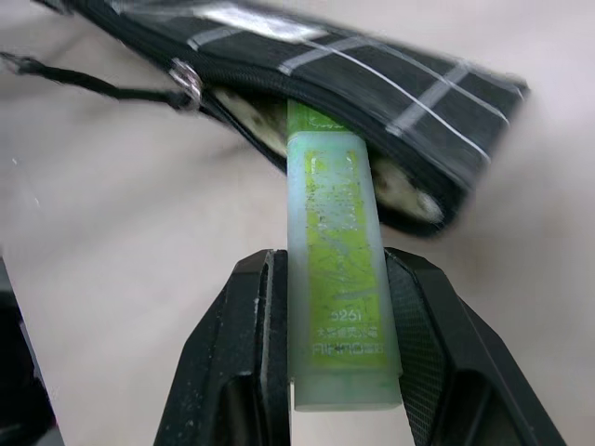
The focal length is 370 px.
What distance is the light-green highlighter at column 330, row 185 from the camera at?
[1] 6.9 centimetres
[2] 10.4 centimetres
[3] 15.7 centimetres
[2] 10.4 centimetres
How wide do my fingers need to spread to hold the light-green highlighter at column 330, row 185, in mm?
23 millimetres.
